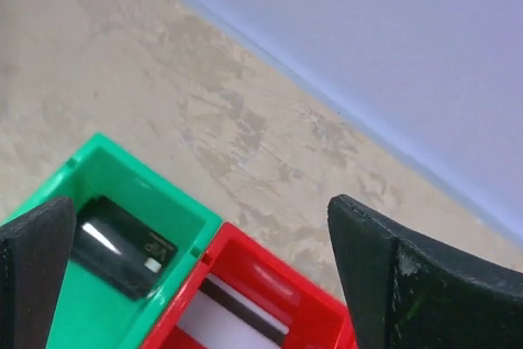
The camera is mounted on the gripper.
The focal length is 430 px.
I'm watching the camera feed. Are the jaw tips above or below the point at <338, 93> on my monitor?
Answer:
below
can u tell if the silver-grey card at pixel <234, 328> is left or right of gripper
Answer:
right
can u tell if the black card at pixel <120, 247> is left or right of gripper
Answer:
left
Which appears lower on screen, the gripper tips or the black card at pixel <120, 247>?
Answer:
the black card at pixel <120, 247>
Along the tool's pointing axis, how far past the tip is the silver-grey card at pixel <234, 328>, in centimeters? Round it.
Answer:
about 3 centimeters
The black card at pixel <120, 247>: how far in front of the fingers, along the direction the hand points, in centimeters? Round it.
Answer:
about 9 centimeters
